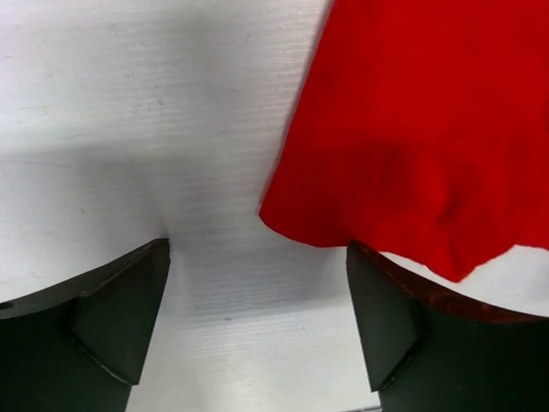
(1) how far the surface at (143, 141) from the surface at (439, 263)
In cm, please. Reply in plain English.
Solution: The surface at (143, 141) and the surface at (439, 263) are 15.2cm apart.
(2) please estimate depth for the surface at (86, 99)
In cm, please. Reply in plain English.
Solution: Along the camera's viewing axis, the surface at (86, 99) is 11.2cm out.
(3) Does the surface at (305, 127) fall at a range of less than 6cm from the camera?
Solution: No.
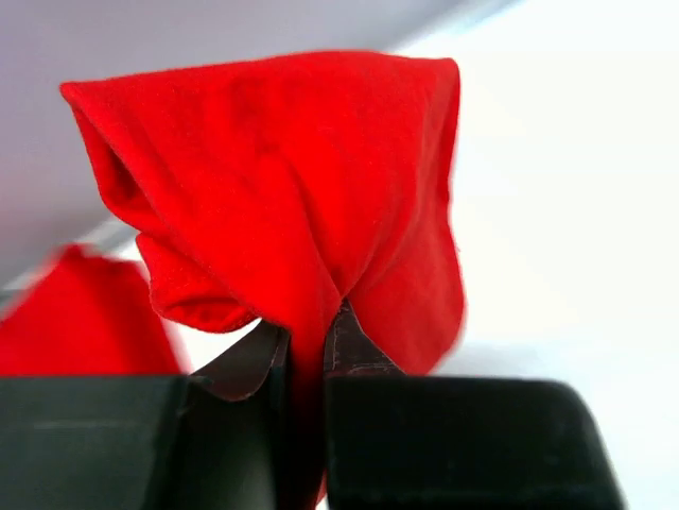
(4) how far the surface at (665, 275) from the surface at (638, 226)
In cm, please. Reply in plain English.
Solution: The surface at (665, 275) and the surface at (638, 226) are 4.2cm apart.
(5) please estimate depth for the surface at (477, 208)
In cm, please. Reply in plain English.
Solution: Along the camera's viewing axis, the surface at (477, 208) is 36.3cm out.
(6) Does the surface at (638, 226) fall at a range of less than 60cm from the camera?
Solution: Yes.
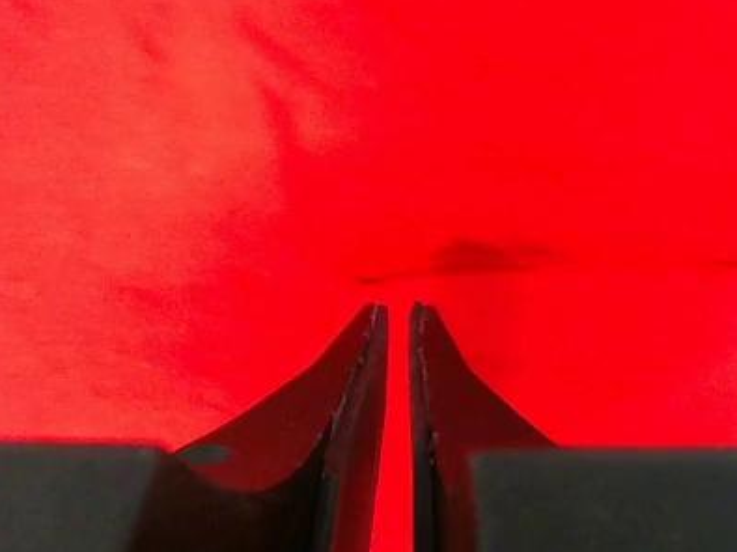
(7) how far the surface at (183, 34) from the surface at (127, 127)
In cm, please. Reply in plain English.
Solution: The surface at (183, 34) and the surface at (127, 127) are 2.8cm apart.
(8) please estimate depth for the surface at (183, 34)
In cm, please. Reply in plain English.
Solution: Along the camera's viewing axis, the surface at (183, 34) is 17.1cm out.
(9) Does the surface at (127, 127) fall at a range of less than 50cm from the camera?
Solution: Yes.
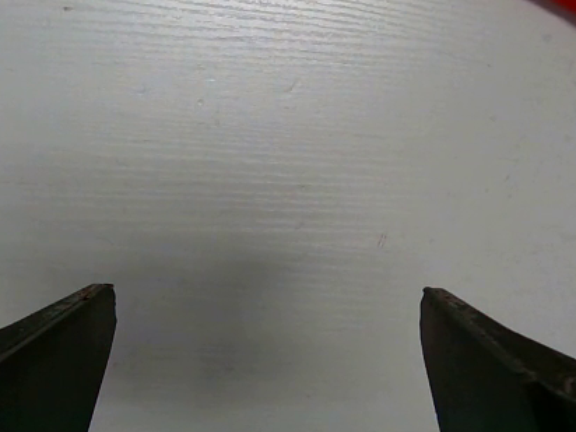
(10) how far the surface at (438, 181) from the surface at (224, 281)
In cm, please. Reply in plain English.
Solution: The surface at (438, 181) and the surface at (224, 281) are 11.4cm apart.
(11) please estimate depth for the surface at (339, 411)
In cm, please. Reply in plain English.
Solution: Along the camera's viewing axis, the surface at (339, 411) is 28.9cm out.
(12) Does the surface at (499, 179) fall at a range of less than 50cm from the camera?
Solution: Yes.
